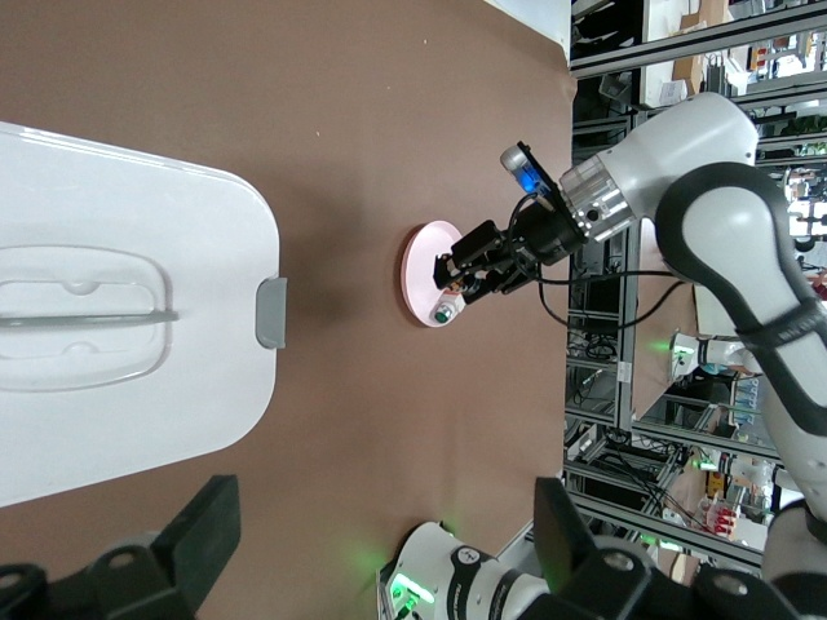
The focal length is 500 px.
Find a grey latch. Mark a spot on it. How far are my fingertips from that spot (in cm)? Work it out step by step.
Where the fingertips would meet: pixel (386, 504), depth ~ 16.4 cm
Grey latch: pixel (272, 296), depth ~ 44.5 cm
Ahead = object depth - fingertip depth = 44.5 - 16.4 = 28.1 cm
Right of the fingertips ~ -11.9 cm
Down from the fingertips ~ -7.9 cm
Total distance = sqrt(ahead**2 + right**2 + down**2) = sqrt(28.1**2 + (-11.9)**2 + (-7.9)**2) = 31.5 cm
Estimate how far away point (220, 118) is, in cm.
55.2
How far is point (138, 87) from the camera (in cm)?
48.5
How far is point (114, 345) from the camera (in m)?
0.352
